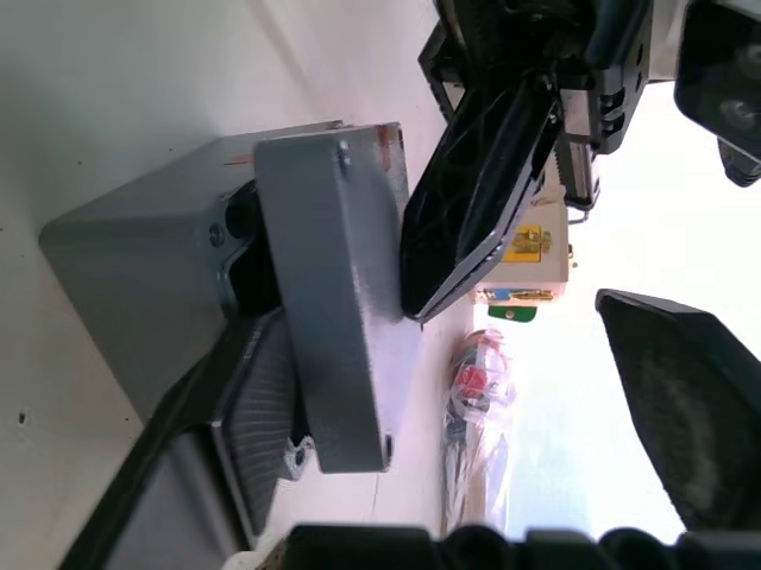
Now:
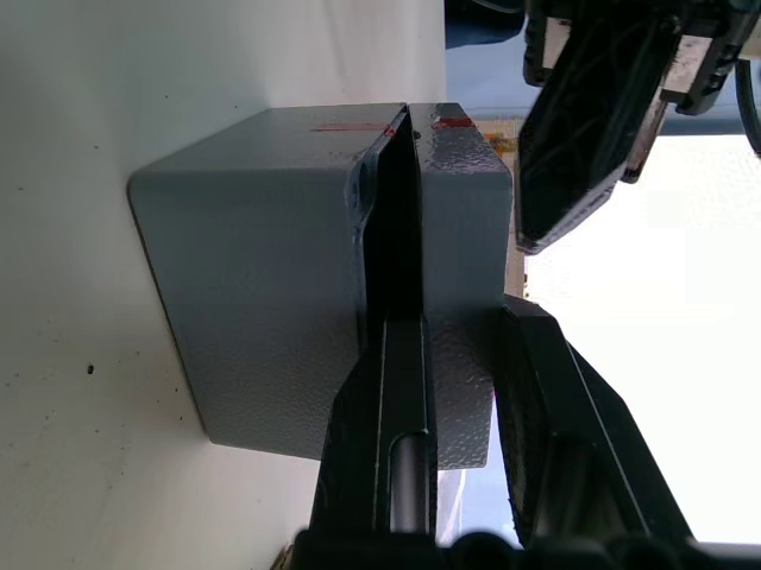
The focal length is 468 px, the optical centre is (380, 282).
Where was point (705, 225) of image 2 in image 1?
out of view
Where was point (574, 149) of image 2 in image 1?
moved
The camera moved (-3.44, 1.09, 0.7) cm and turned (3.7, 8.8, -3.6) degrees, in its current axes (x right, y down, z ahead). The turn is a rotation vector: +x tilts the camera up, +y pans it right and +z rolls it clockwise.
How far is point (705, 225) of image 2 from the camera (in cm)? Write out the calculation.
In image 1: out of view, so can't triangulate
Depth ≈ 90.6 cm
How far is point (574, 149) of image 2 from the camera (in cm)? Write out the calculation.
In image 1: it moved, so can't triangulate
Depth ≈ 11.7 cm
